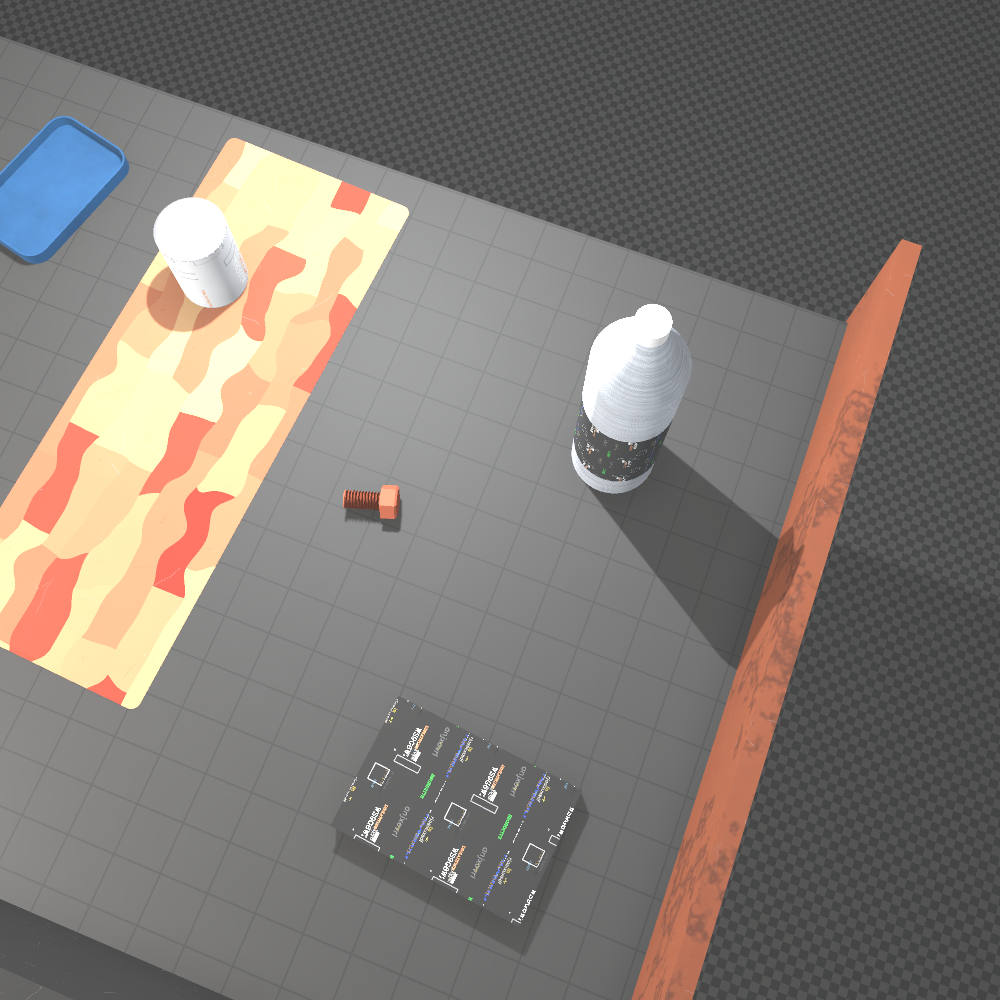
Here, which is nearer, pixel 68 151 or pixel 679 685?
pixel 679 685

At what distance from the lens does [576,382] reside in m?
1.174

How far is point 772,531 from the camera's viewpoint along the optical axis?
3.692ft

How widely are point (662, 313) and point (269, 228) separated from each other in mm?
562

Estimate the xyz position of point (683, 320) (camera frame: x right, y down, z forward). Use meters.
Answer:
(0.202, -0.198, 1.196)

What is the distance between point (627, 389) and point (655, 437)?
10.4cm

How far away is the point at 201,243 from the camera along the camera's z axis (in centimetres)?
109.8

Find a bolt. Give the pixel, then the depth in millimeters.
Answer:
(375, 500), 1110 millimeters

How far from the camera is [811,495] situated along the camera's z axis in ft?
3.361

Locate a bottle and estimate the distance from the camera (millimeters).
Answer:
(629, 399), 908 millimeters

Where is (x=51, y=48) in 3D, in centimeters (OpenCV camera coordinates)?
(-96.1, -96.7, 232.6)

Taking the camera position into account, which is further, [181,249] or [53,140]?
[53,140]

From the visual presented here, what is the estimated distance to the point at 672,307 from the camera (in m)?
1.201

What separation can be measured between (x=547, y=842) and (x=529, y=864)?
0.085 feet

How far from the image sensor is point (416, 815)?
1020mm

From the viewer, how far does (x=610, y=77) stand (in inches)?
90.83

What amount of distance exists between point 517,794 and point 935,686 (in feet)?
3.874

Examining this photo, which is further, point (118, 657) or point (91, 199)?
point (91, 199)

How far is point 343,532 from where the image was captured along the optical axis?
3.688ft
